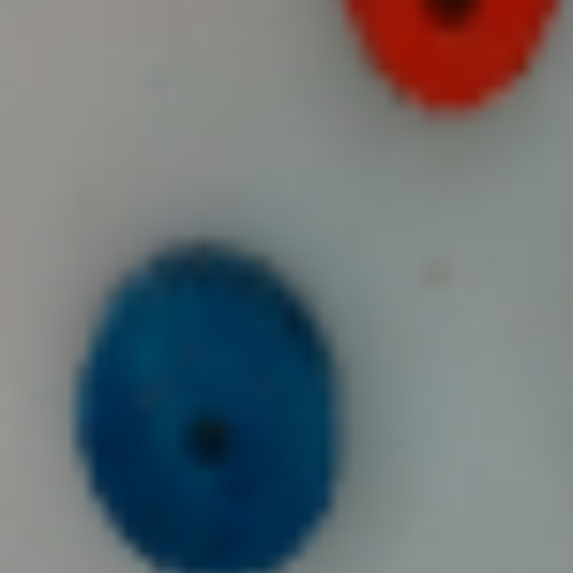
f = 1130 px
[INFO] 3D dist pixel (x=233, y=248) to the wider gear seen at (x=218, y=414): 2.0 inches
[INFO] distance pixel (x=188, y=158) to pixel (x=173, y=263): 1.2 inches
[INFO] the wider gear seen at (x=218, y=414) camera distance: 12.5 inches
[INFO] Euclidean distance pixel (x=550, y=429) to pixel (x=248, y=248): 4.1 inches
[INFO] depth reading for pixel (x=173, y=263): 13.1 inches
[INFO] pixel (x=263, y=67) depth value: 12.4 inches
